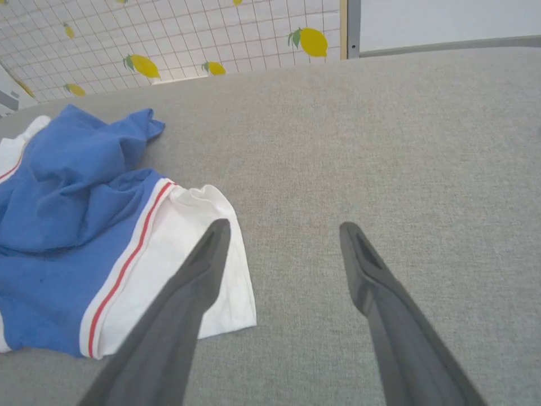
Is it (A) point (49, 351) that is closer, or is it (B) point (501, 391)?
(B) point (501, 391)

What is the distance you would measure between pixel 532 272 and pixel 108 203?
0.333 meters

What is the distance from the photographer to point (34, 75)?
94.9cm

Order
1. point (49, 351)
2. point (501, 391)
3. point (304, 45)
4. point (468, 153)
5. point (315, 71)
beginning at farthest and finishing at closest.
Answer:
point (304, 45) → point (315, 71) → point (468, 153) → point (49, 351) → point (501, 391)

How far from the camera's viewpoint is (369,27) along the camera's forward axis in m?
0.797

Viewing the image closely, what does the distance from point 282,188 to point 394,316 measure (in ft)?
0.631

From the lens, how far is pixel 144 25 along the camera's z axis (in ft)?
2.557

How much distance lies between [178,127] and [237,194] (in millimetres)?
142

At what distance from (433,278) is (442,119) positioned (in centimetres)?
17.6

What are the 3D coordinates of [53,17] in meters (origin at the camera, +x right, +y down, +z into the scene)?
(-0.634, -0.544, 0.785)

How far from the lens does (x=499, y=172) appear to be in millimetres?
231

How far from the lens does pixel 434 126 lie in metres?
0.275

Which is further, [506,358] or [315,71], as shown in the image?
[315,71]

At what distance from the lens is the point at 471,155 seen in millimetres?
245

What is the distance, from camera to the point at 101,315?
0.213 m

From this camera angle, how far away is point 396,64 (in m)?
0.354

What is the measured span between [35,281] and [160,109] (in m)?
0.248

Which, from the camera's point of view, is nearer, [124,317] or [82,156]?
[124,317]

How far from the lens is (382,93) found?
0.321 meters

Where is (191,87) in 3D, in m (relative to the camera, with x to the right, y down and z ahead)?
(-0.115, -0.170, 0.408)

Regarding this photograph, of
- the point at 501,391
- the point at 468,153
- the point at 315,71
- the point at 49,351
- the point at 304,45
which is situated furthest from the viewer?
the point at 304,45

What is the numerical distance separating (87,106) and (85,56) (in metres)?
0.614

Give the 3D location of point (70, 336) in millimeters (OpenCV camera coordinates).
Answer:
(-152, 102, 209)
